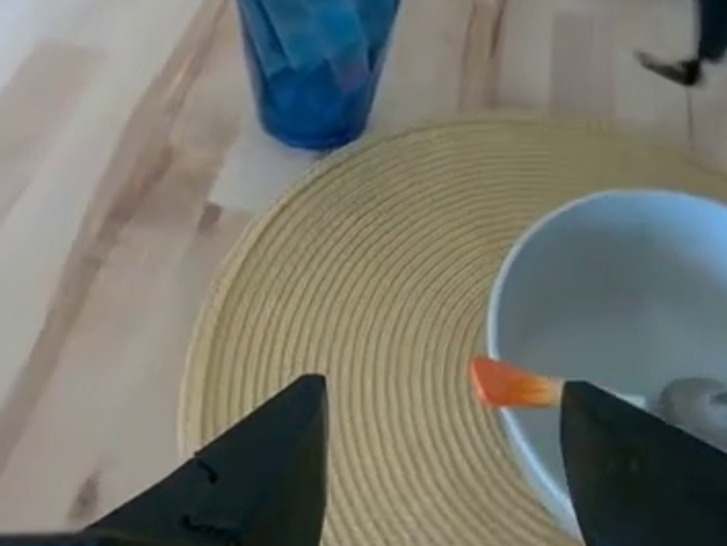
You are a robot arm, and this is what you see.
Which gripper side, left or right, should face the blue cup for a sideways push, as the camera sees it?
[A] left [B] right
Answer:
A
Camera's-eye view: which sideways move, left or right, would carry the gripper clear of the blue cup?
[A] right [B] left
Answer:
A
